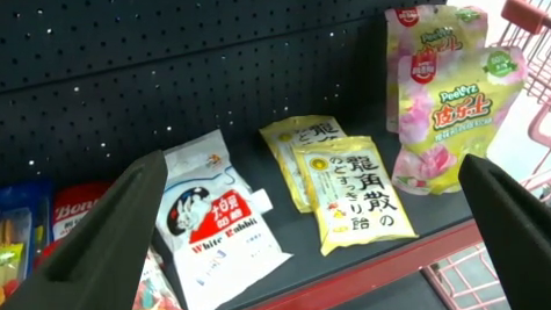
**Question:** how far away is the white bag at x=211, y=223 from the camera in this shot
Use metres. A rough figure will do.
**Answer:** approximately 0.47 metres

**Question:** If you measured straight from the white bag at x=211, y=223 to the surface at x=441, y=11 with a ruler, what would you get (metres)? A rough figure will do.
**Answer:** approximately 0.47 metres

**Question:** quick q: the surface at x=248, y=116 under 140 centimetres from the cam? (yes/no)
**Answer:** yes

